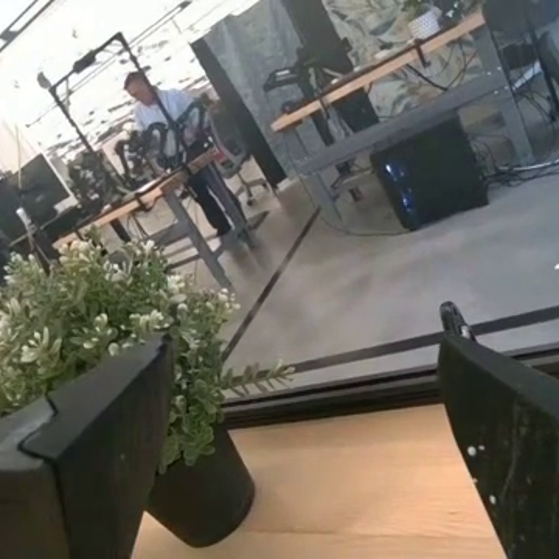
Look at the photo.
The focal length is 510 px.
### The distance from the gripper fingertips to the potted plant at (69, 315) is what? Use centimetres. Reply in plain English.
Distance from the fingertips to the potted plant at (69, 315): 21.0 cm.

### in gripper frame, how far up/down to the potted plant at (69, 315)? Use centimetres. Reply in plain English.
It's 6.4 cm down in the gripper's frame.

